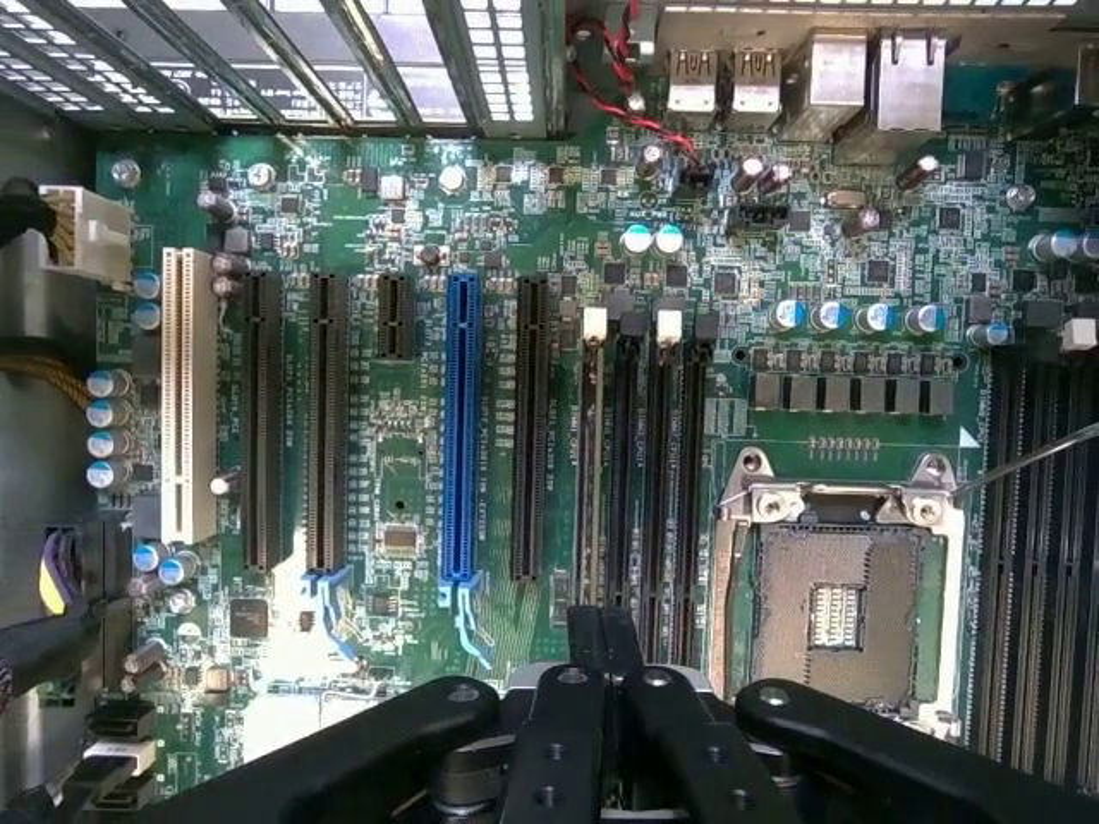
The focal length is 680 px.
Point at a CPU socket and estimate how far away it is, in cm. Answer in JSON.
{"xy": [835, 593], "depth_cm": 20.6}
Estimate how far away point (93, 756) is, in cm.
20.4
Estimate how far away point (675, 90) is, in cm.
18.5
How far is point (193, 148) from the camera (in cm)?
20.4
